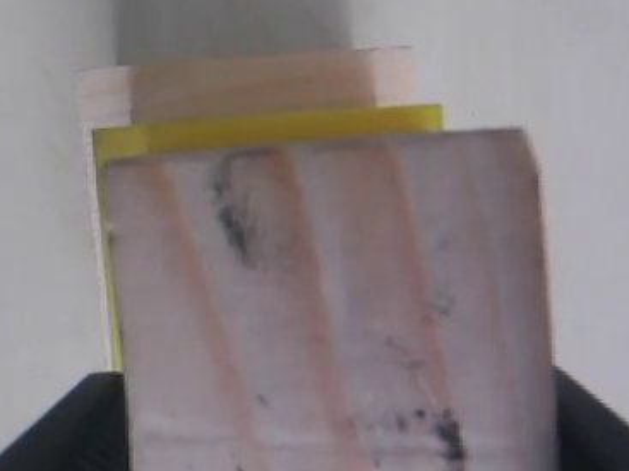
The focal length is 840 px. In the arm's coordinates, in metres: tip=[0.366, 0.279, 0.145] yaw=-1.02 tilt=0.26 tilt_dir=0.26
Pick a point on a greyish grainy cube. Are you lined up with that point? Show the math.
Greyish grainy cube: pixel (333, 358)
Where the gripper would land: (324, 435)
Error right in the image ~ -0.002 m
Error up in the image ~ 0.016 m
Image right, in the arm's axes = (cos(yaw), sin(yaw)) = (cos(-1.02), sin(-1.02)) = (0.523, -0.852)
Image up, in the arm's axes = (-sin(yaw), cos(yaw)) = (0.852, 0.523)
Move = error right * image right + error up * image up = -0.002 * (0.523, -0.852) + 0.016 * (0.852, 0.523) = (0.013, 0.010) m
Goal = tip + move = (0.366, 0.279) + (0.013, 0.010) = (0.379, 0.289) m
Distance to move = sqrt(0.013**2 + 0.010**2) = 0.016 m
Lined up (within 0.02 m)? 0.016 < 0.02, so yes
